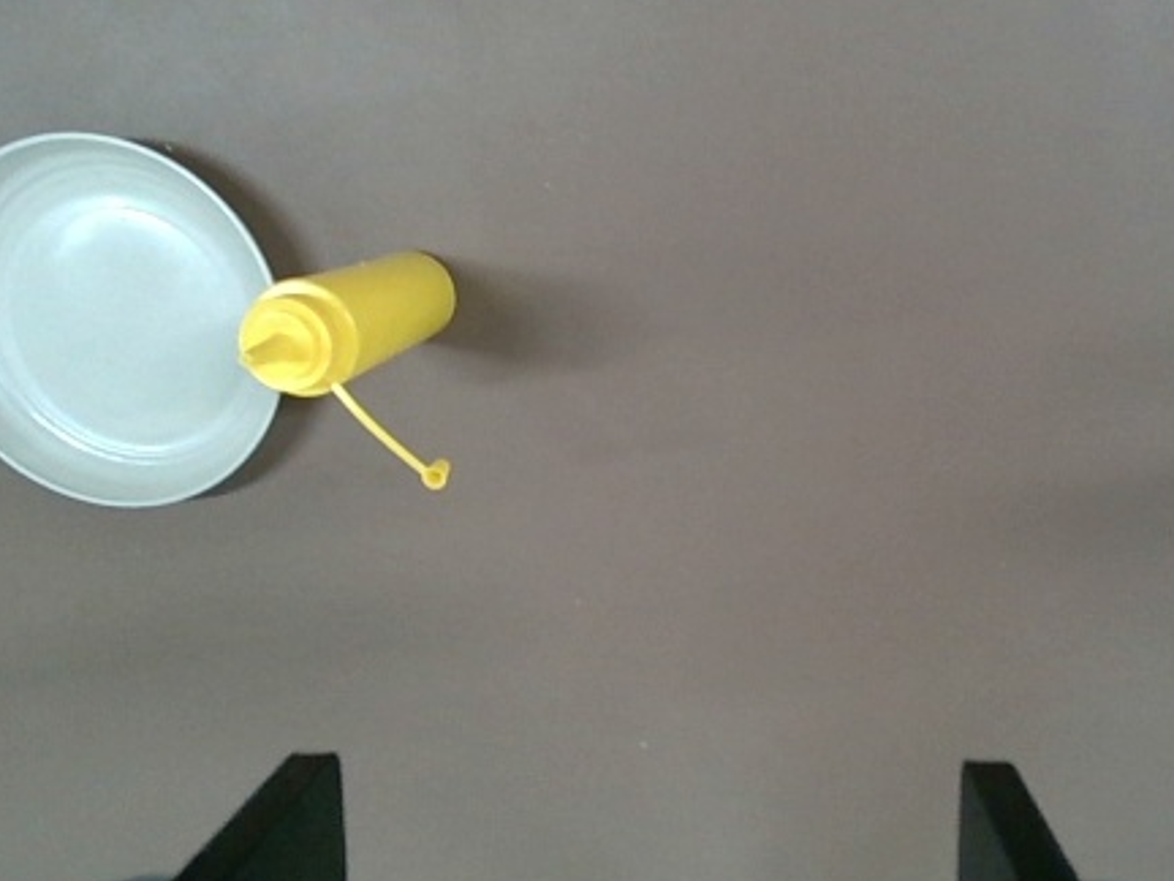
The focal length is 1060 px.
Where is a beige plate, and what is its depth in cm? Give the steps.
Pixel: (99, 314)
Endpoints: (83, 134), (107, 503)
Apparent size = √((107 - 83)² + (503 - 134)²) = 370 px
True size ≈ 19.9 cm
Depth = focal length × true size / apparent size = 1060 × 19.9 / 370 = 57.0 cm
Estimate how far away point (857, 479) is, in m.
0.57
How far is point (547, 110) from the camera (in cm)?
52.9
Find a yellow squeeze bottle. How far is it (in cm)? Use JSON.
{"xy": [349, 319], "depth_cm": 44.6}
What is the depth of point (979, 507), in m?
0.57
